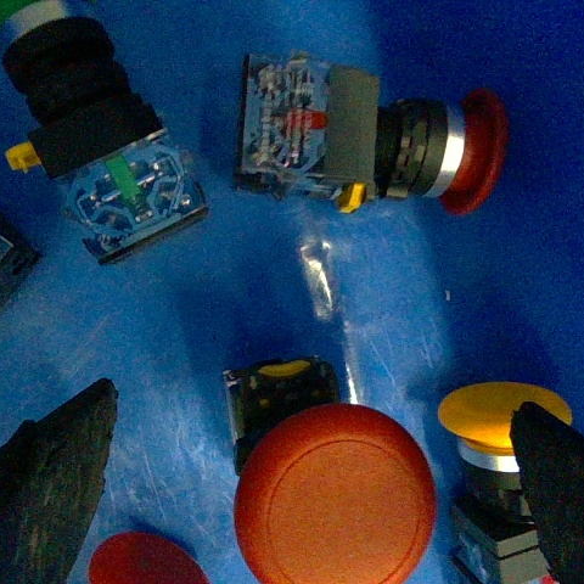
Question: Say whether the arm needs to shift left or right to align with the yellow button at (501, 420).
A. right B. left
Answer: A

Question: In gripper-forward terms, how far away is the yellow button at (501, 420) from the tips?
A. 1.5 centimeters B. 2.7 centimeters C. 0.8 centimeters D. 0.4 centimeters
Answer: B

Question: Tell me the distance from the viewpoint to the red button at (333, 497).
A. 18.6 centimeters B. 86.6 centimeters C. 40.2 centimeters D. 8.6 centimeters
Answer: D

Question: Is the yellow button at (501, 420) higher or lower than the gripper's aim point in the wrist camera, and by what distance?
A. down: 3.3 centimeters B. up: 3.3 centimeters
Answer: A

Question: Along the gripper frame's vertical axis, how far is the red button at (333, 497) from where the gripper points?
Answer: down: 0.5 centimeters

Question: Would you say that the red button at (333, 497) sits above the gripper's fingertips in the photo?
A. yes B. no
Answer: B

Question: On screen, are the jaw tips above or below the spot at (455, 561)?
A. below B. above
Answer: B

